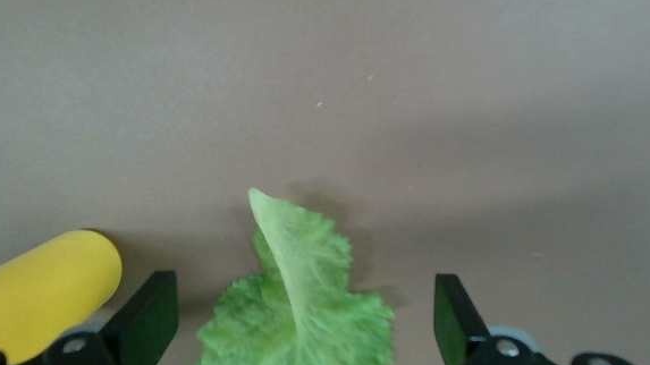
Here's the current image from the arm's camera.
The approach-axis offset between the TCP and the leaf at (288, 331) is 0.079m.
Measured left/right from the fingertips, the leaf at (288, 331) sits 0.017m left.
Going by the hand-eye camera, the hand must shift toward the leaf at (288, 331) down.
